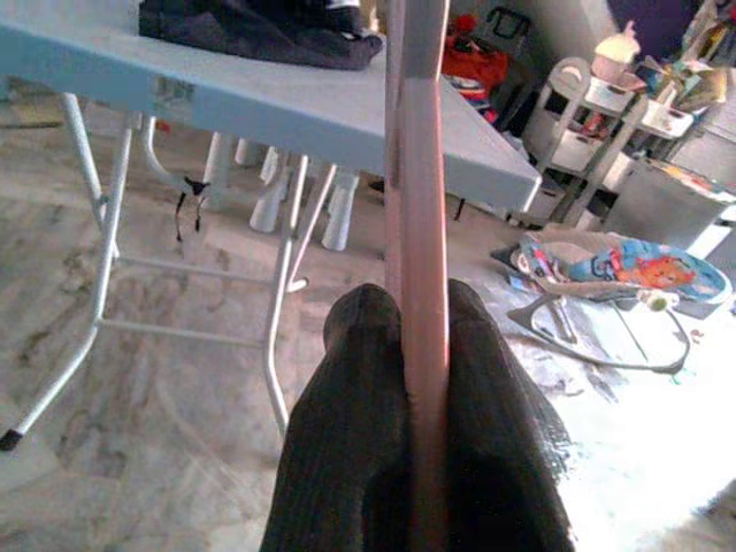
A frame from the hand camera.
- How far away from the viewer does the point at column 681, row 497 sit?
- 113.8 cm.
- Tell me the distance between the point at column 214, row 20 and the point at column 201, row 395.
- 72.9 cm.
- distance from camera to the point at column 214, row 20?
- 46.6 cm.
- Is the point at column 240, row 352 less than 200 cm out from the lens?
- Yep.
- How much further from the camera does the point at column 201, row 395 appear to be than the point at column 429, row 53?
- 87.4 cm.
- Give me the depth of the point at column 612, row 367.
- 148.8 cm.
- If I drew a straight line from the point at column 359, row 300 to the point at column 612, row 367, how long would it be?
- 163.9 cm.
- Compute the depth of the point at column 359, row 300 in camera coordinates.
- 8.0 cm.
